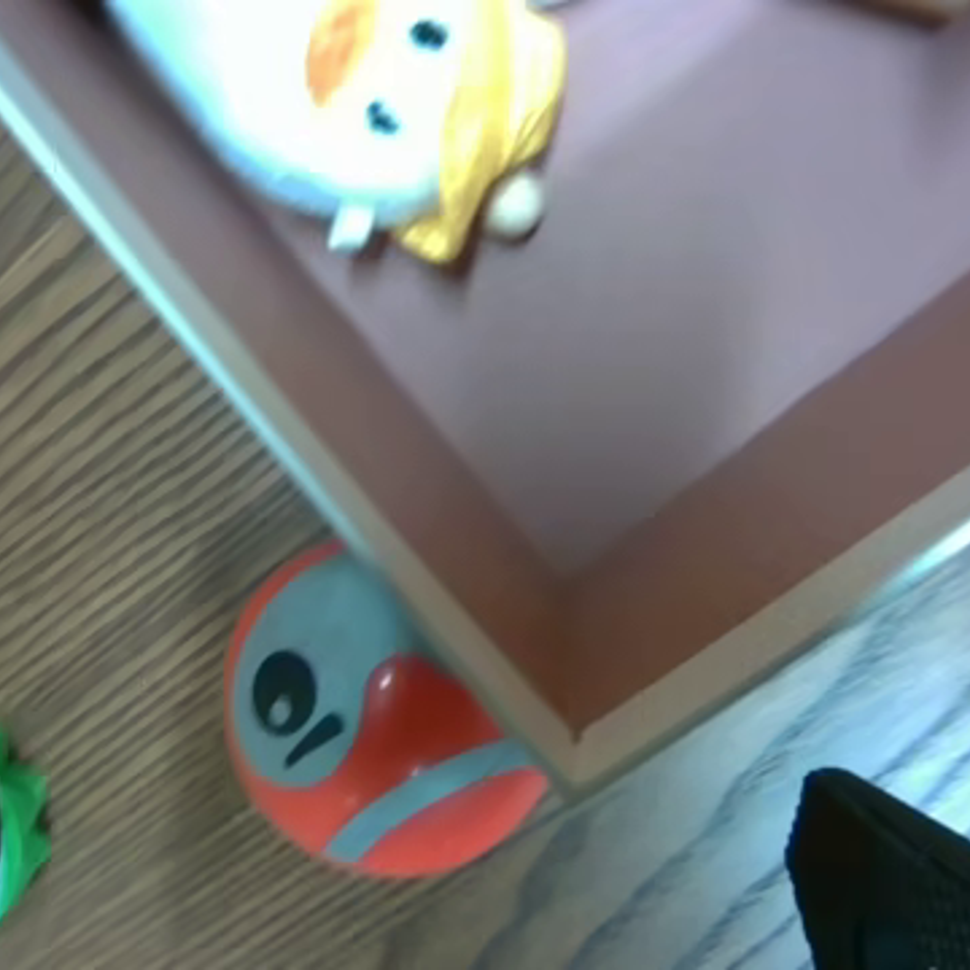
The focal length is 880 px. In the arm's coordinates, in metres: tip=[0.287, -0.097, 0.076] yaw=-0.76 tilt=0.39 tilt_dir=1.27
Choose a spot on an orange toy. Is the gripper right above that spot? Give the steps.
Orange toy: at (386, 777)
Where the gripper would land: (429, 705)
Gap right in the image ≈ -0.006 m
Gap up in the image ≈ -0.011 m
Image right, in the arm's axes = (cos(yaw), sin(yaw)) = (cos(-0.76), sin(-0.76)) = (0.725, -0.689)
Image up, in the arm's axes = (-sin(yaw), cos(yaw)) = (0.689, 0.725)
Move = gap right * image right + gap up * image up = -0.006 * (0.725, -0.689) + (-0.011) * (0.689, 0.725) = (-0.012, -0.004) m
Target = tip + move = (0.287, -0.097) + (-0.012, -0.004) = (0.275, -0.101) m
Length of the move = sqrt((-0.012)^2 + (-0.004)^2) = 0.013 m
Lined up (within 0.02 m)? 0.013 < 0.02, so yes
